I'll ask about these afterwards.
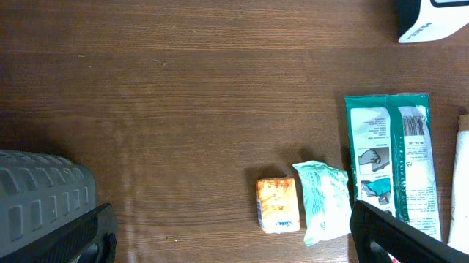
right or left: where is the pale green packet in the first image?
right
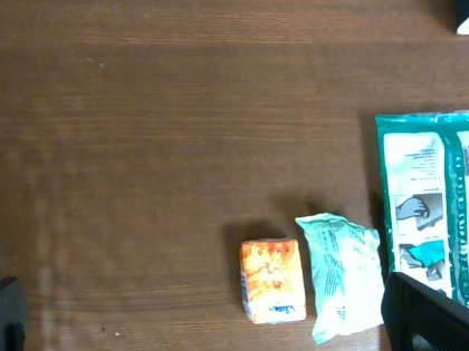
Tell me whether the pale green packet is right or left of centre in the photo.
right
